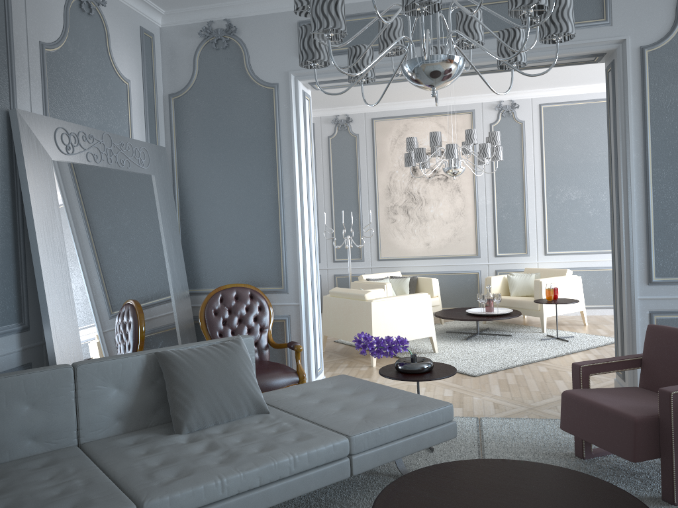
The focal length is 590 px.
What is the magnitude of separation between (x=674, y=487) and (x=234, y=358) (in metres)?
1.85

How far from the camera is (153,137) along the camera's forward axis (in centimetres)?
405

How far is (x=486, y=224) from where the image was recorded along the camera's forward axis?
7.30m

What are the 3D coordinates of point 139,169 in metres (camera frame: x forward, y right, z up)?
(3.73, -1.27, 0.47)

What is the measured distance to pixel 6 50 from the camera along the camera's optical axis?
2.76 m

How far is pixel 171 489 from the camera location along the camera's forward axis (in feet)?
6.02

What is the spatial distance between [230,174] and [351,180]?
3.65 m

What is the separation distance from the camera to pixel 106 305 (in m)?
3.19

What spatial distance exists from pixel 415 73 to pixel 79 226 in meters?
1.98

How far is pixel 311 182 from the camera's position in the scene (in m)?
4.21

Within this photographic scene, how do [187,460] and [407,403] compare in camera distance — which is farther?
[407,403]

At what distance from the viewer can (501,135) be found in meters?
7.22

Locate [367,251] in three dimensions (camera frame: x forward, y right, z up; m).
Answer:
(7.62, 0.37, -0.10)

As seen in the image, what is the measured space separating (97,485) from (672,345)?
8.18 ft

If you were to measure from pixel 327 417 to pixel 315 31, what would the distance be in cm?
153

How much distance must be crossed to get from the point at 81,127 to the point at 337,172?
4690 millimetres

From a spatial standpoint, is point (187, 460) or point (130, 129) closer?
point (187, 460)

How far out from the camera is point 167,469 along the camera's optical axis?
1980mm

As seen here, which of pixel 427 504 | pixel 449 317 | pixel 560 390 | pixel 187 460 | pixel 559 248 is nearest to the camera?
pixel 427 504

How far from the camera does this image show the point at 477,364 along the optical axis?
478 cm

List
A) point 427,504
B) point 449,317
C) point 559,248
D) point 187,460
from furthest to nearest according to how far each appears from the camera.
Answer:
1. point 559,248
2. point 449,317
3. point 187,460
4. point 427,504

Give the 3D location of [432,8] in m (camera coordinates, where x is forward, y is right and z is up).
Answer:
(1.76, 0.28, 0.70)

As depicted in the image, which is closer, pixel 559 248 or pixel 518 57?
pixel 518 57
